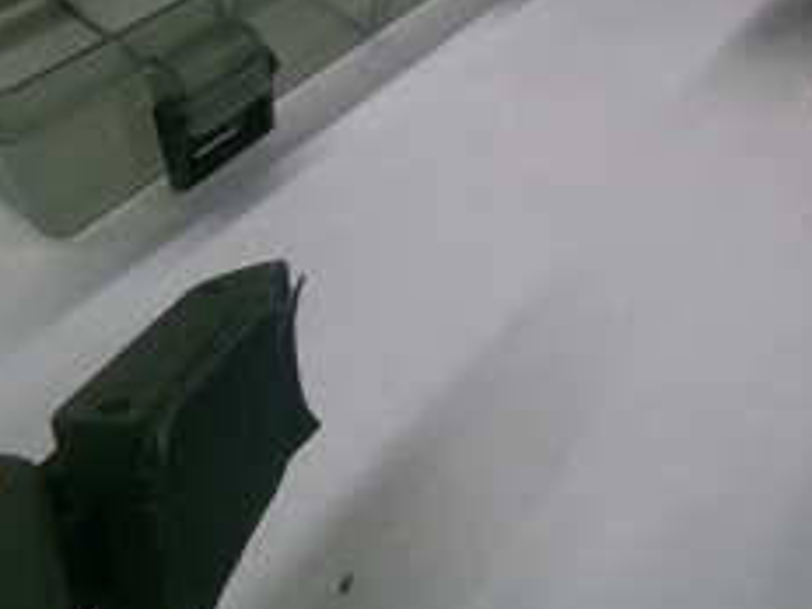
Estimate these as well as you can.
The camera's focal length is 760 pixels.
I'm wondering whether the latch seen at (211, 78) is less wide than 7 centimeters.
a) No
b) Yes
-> b
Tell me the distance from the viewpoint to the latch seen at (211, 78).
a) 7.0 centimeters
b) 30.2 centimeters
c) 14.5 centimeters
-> c
